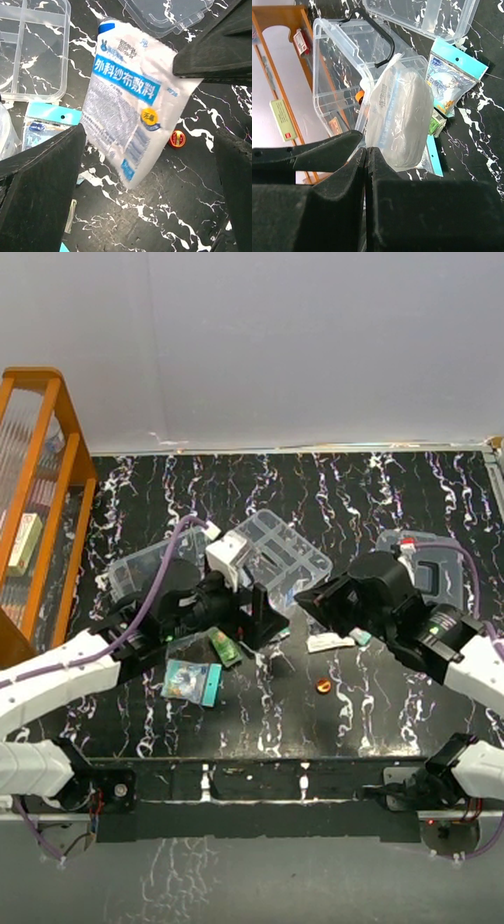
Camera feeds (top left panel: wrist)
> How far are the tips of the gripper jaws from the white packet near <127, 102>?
Approx. 2.5 centimeters.
